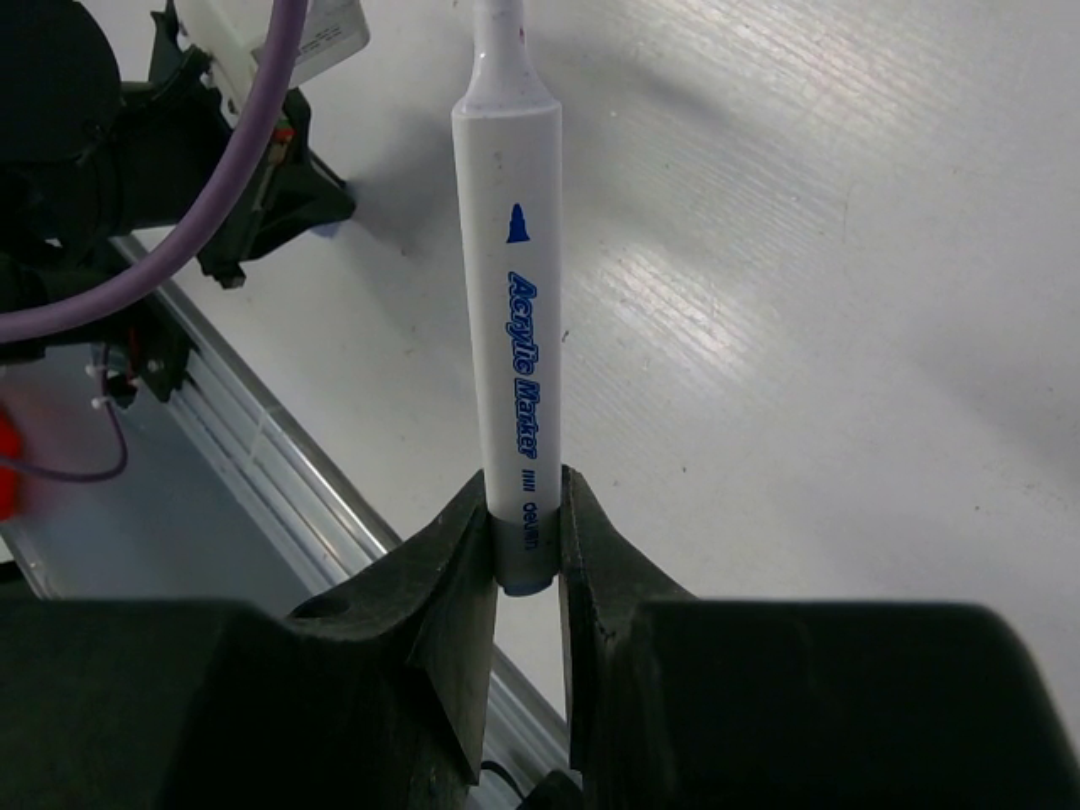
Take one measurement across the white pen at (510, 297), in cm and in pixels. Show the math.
Physical size ≈ 1.2 cm
Opposite edges: (468, 297), (559, 297)
Size in the image = 559 - 468 = 91 px
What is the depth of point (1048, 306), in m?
0.211
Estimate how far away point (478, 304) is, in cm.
8.8
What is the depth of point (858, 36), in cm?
22.7
